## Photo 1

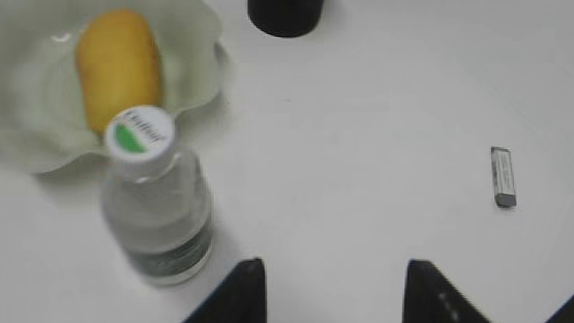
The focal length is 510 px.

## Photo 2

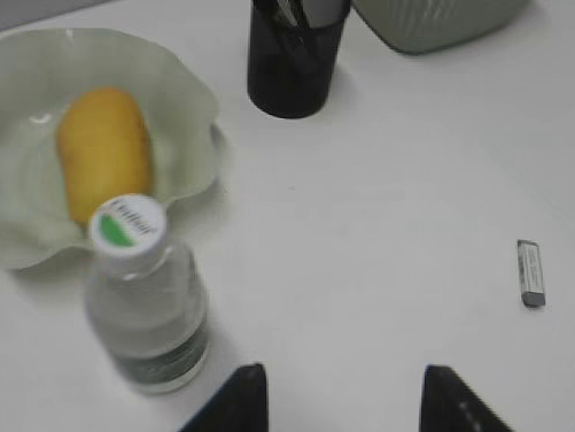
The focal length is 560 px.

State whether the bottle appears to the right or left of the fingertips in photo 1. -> left
